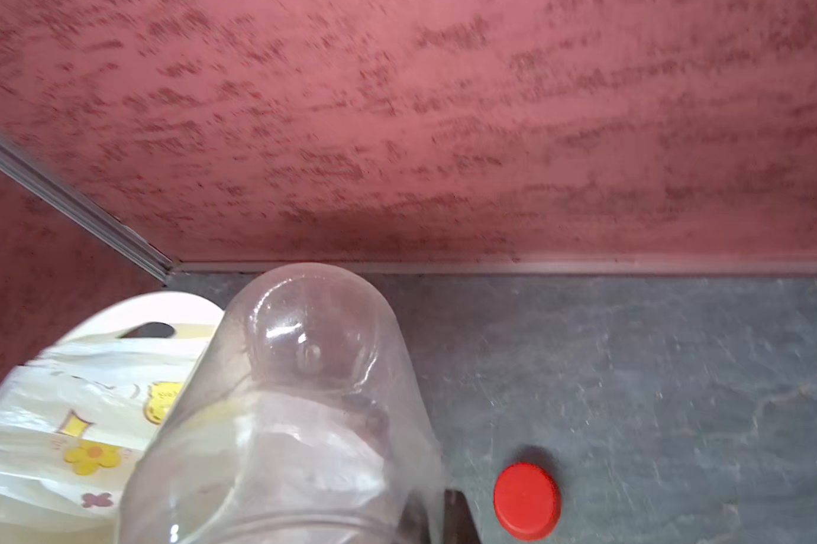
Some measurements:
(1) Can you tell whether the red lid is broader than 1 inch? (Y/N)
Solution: Y
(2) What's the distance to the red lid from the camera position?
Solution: ~16.3 inches
